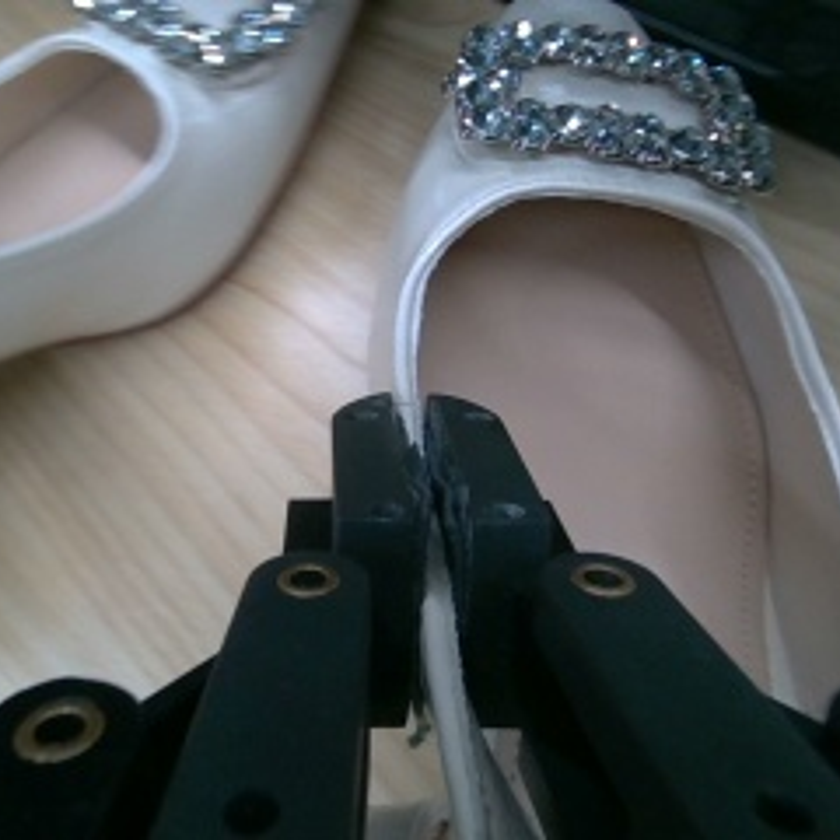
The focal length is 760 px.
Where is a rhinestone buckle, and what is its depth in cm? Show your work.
Location: (719, 148)
Edges: (456, 68), (768, 130)
Apparent size = sqrt((768 - 456)^2 + (130 - 68)^2) = 318 px
Physical size: about 6.0 cm
Depth = focal length * physical size / apparent size = 760 * 6.0 / 318 = 14.3 cm
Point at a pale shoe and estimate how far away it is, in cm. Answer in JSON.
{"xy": [26, 211], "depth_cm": 20.6}
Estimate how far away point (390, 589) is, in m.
0.080
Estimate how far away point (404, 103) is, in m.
0.198
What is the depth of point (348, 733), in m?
0.055
